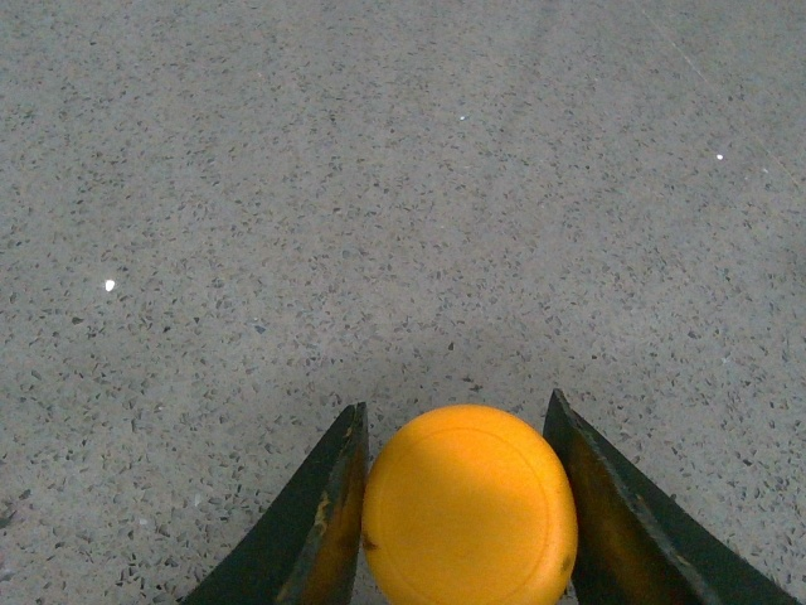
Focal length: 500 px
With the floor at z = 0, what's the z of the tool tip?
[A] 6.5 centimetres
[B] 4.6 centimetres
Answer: A
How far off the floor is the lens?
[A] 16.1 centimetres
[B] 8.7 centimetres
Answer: A
